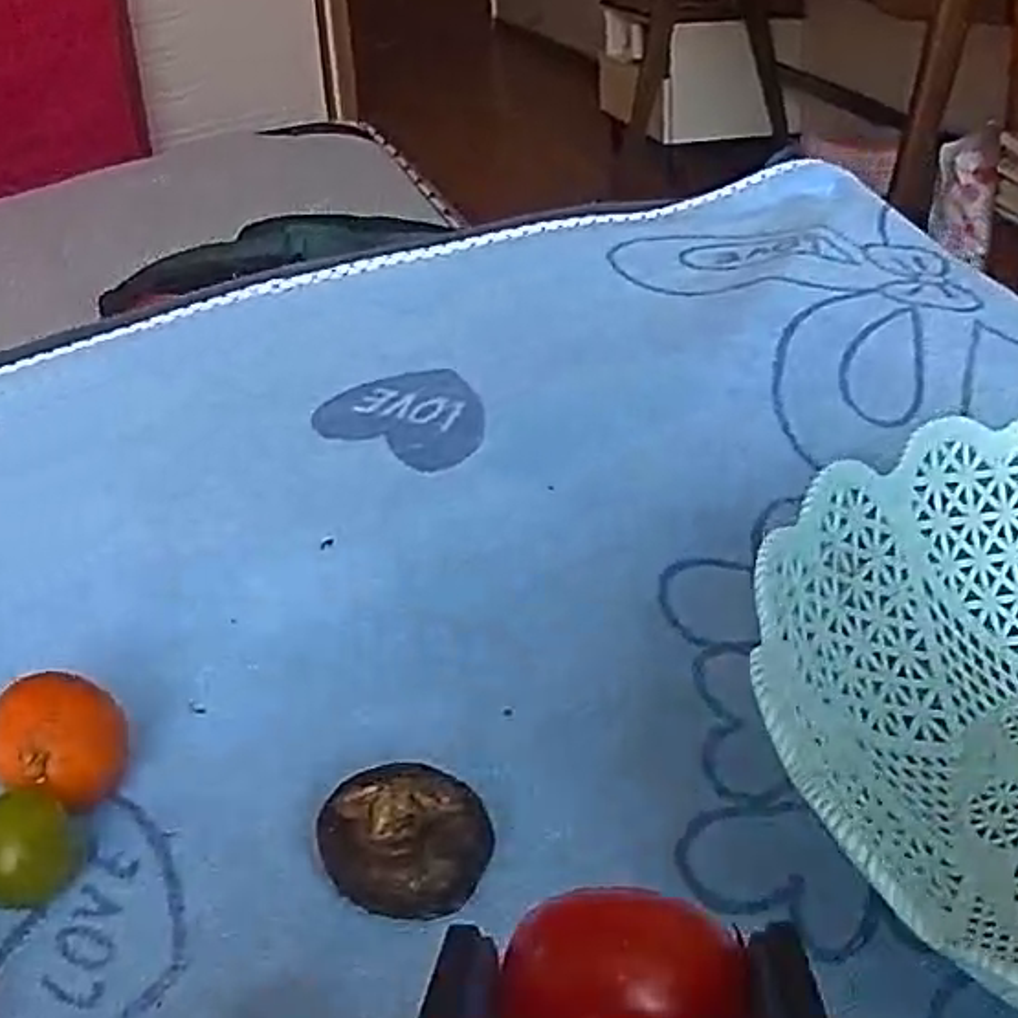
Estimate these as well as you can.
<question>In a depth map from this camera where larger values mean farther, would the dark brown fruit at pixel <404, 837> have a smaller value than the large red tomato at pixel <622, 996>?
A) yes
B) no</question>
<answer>B) no</answer>
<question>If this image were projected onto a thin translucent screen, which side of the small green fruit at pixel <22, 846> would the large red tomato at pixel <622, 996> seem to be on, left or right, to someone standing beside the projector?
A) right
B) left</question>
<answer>A) right</answer>
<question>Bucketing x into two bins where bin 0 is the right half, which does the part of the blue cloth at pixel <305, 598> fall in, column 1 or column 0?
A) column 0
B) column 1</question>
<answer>B) column 1</answer>
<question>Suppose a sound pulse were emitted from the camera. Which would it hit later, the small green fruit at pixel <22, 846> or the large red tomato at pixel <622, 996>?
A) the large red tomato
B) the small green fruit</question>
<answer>B) the small green fruit</answer>
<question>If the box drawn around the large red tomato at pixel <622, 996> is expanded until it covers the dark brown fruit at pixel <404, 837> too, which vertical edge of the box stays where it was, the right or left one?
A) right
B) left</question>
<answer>A) right</answer>
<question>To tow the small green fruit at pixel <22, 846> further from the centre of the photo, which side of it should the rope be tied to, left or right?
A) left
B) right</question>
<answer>A) left</answer>
